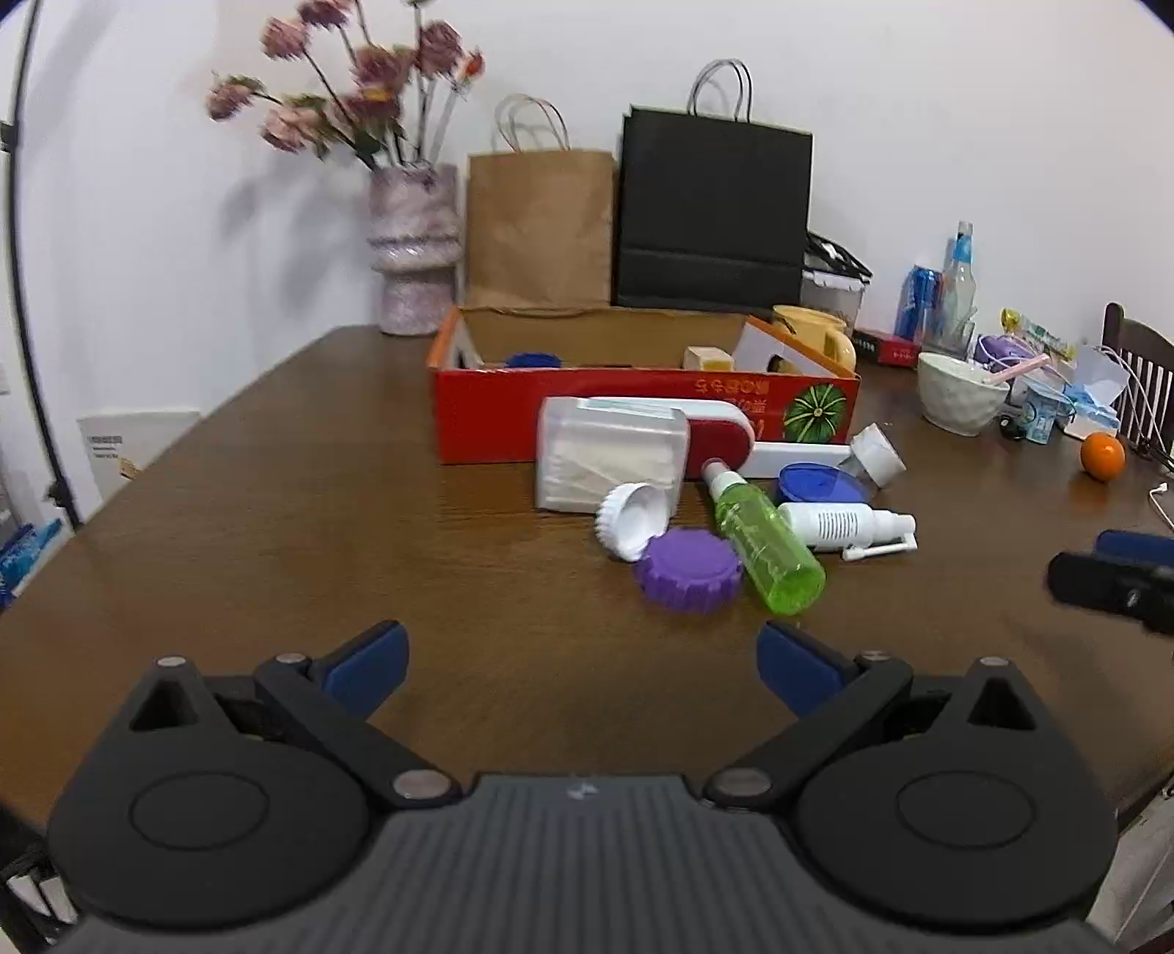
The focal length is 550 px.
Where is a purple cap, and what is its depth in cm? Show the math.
Position in the image: (687, 568)
Edges: (636, 565), (740, 574)
Span in the image = sqrt((740 - 636)^2 + (574 - 565)^2) = 104 px
Physical span ≈ 5.3 cm
Distance = focal length * physical span / span in the image = 550 * 5.3 / 104 = 28.0 cm
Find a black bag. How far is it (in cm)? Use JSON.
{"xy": [711, 220], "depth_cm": 64.0}
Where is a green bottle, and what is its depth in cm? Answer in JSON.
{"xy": [784, 571], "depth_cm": 24.9}
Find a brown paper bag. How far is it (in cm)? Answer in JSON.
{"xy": [540, 210], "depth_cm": 67.7}
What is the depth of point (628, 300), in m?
0.694
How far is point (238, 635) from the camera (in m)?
0.222
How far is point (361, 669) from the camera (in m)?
0.113
